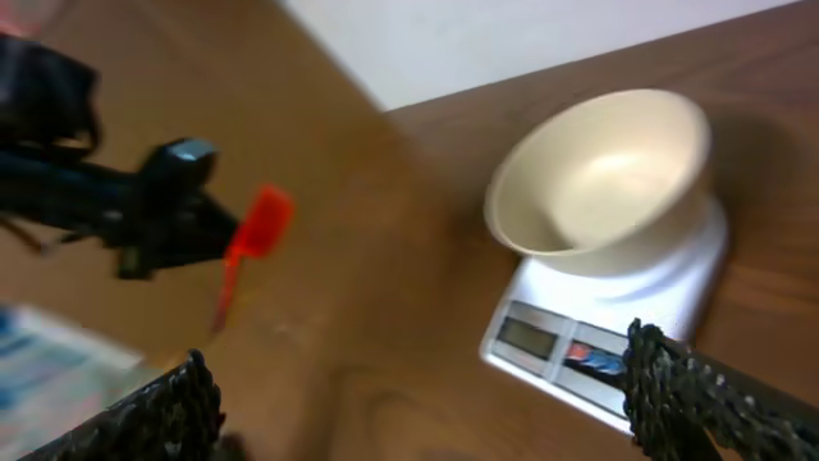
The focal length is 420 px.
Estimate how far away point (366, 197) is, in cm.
83.5
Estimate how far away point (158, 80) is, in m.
0.840
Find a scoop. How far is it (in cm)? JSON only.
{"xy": [256, 231], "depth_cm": 32.5}
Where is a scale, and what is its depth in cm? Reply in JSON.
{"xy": [550, 346], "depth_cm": 34.6}
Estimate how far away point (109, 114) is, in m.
0.805
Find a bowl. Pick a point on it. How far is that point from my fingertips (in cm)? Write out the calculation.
Where the fingertips would meet: pixel (404, 381), depth ≈ 9.5 cm
Bowl: pixel (595, 173), depth ≈ 39.0 cm
Forward = object depth - fingertip depth = 39.0 - 9.5 = 29.5 cm
Right of the fingertips ≈ 17.9 cm
Down from the fingertips ≈ -8.7 cm
Distance = √(forward² + right² + down²) = √(29.5² + 17.9² + (-8.7)²) = 35.6 cm
